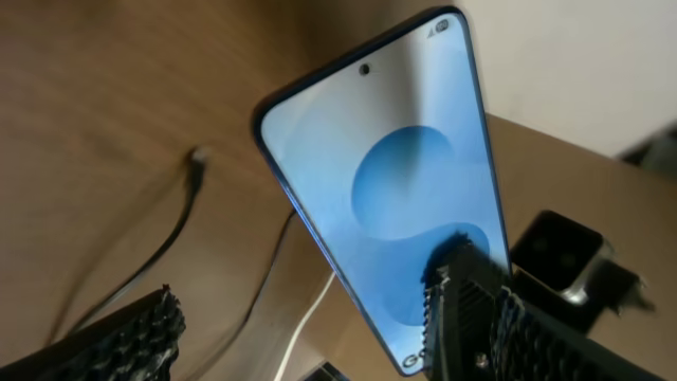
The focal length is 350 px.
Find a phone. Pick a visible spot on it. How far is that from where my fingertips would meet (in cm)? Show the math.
Where the fingertips would meet: pixel (338, 312), depth: about 9.5 cm
Phone: pixel (372, 137), depth: about 11.3 cm
Forward = object depth - fingertip depth = 11.3 - 9.5 = 1.8 cm
Right of the fingertips: about 1.1 cm
Down from the fingertips: about -5.1 cm
Straight-line distance = sqrt(forward^2 + right^2 + down^2) = sqrt(1.8^2 + 1.1^2 + (-5.1)^2) = 5.5 cm
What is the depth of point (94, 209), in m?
0.193
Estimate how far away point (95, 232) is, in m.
0.201
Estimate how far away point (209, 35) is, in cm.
20.0
